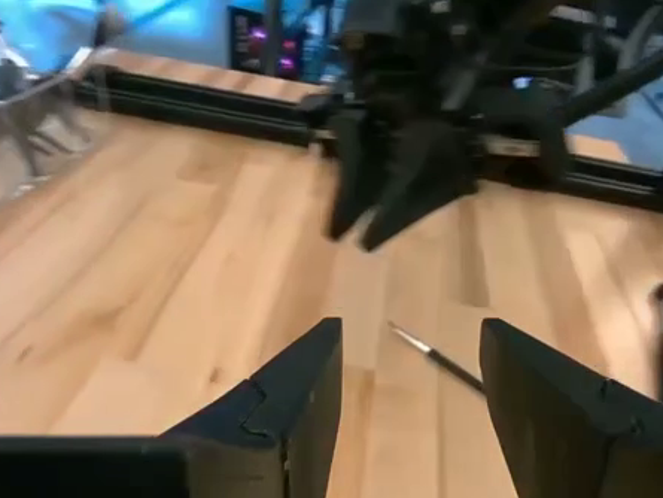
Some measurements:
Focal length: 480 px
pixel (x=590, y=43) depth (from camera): 179.0 cm
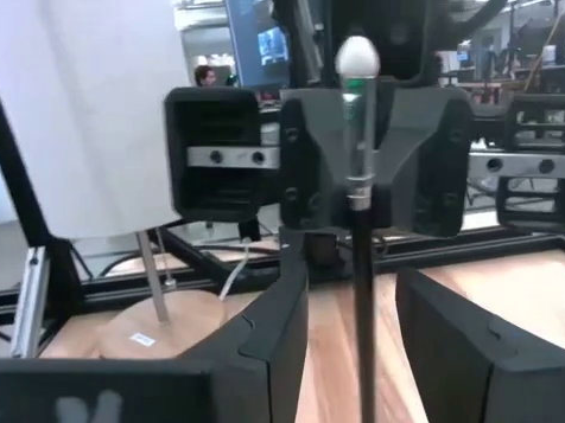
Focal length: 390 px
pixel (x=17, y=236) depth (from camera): 366.0 cm
